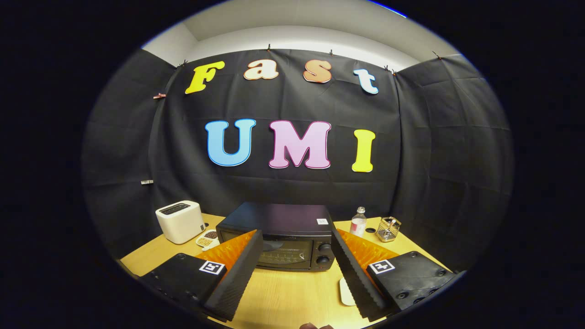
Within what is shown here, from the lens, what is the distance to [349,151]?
36.05 inches

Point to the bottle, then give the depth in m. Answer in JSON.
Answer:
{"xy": [359, 222], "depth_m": 0.516}

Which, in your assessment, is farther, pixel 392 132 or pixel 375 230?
pixel 392 132

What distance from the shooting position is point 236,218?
400 millimetres

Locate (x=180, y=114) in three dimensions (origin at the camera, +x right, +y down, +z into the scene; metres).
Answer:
(-0.834, -0.466, 0.756)

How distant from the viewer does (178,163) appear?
782 mm

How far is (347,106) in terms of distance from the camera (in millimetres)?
891

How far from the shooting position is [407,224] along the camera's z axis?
0.850 m

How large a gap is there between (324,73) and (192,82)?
3.372 feet

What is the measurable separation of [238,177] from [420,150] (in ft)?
4.218

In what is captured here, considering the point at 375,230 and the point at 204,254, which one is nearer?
the point at 204,254

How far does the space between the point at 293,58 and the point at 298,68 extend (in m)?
0.133

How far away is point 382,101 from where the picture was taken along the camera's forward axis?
91.9cm

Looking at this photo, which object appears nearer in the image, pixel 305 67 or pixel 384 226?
pixel 384 226

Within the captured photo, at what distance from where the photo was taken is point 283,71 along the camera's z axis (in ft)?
2.681

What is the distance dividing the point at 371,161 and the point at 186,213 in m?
1.108

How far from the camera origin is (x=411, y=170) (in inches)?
34.96

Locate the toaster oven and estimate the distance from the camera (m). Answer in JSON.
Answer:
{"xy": [279, 228], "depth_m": 0.360}

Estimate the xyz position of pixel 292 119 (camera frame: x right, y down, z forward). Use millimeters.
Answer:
(-24, -359, 860)

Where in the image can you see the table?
(292, 292)
